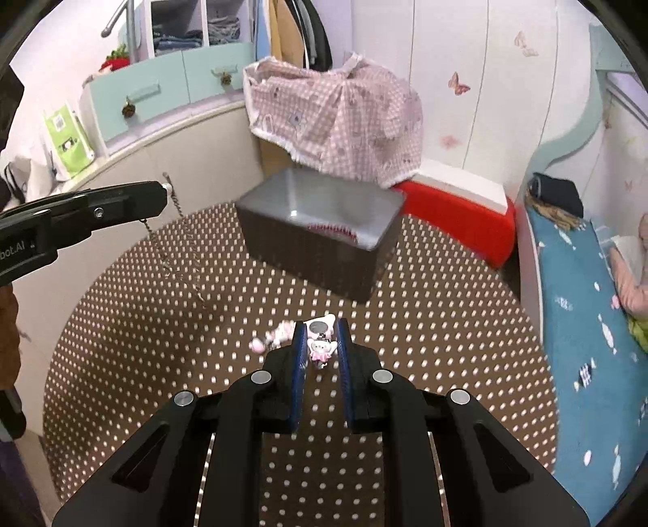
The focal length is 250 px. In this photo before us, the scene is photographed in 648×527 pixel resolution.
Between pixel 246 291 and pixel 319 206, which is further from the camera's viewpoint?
pixel 319 206

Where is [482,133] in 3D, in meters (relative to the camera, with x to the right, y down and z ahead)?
(0.907, -0.759, 1.021)

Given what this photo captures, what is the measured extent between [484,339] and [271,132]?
0.984 metres

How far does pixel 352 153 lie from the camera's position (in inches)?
31.26

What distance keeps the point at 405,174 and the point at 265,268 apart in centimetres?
110.2

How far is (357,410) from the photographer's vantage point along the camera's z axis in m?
0.066

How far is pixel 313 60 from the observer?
100.4 cm

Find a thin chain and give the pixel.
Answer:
(161, 256)

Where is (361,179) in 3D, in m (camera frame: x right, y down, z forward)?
(0.162, -0.348, 0.905)

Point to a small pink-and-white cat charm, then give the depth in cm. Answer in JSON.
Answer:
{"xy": [321, 348], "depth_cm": 11.7}

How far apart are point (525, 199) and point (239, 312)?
143.1 centimetres

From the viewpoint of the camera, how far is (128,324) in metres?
0.211

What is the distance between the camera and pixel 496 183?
1.125m

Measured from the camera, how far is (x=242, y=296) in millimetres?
236

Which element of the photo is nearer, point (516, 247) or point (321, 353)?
point (321, 353)

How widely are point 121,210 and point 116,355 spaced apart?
0.189 metres

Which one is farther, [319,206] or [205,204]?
[205,204]

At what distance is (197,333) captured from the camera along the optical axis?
0.679 ft

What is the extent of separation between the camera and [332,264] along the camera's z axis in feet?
0.690
